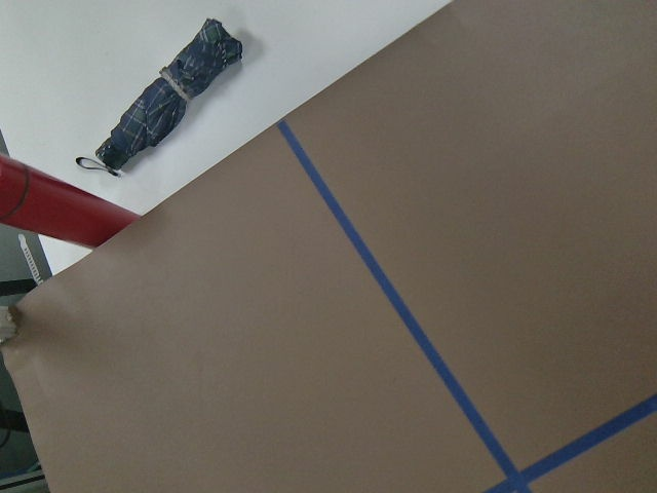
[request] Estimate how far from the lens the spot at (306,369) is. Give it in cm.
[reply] 43.0
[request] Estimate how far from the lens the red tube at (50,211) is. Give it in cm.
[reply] 43.8
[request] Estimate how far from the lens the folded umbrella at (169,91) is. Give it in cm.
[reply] 55.8
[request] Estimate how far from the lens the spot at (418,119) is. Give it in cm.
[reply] 45.6
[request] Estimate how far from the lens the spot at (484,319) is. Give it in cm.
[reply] 39.9
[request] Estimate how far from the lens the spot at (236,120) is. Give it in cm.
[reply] 54.1
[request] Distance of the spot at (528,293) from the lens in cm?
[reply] 39.5
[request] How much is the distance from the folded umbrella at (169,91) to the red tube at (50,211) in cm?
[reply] 20.3
